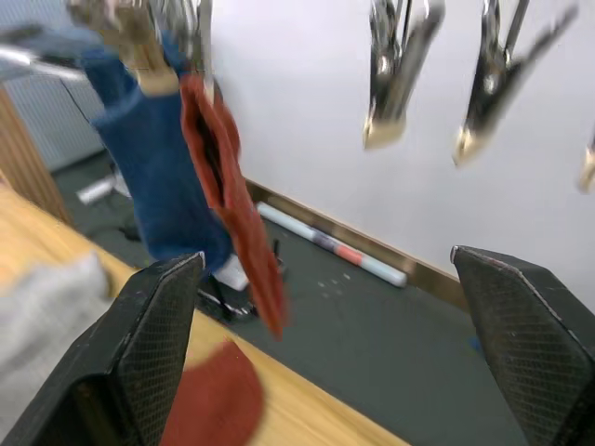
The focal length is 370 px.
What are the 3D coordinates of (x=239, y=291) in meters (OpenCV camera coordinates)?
(-0.171, 0.208, 1.063)

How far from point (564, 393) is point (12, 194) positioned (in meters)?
0.564

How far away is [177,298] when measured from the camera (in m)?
0.084

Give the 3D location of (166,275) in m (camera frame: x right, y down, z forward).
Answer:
(-0.029, 0.012, 0.081)

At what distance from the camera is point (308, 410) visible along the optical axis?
0.252 meters

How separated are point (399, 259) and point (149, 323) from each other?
1.180m

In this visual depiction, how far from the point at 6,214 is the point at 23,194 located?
0.050 metres

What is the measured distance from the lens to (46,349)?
0.915 ft

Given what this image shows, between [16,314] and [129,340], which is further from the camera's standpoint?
[16,314]

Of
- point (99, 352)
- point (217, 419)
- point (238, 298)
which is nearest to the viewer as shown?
point (99, 352)

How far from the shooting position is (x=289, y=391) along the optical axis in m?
0.262

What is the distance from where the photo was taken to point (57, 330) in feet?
0.960

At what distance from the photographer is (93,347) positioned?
6.1cm

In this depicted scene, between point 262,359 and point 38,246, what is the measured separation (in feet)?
0.911

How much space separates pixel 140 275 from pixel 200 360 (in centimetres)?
22.1

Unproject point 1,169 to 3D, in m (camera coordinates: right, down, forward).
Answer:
(-0.361, -0.062, 0.437)

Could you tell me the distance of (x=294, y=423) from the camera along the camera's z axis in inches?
9.66

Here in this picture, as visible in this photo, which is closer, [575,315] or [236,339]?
[575,315]

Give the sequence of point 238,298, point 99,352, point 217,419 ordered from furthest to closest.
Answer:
point 238,298 → point 217,419 → point 99,352

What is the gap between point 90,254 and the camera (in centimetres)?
34.3

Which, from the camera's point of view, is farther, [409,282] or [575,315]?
[409,282]

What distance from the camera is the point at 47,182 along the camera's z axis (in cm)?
48.5
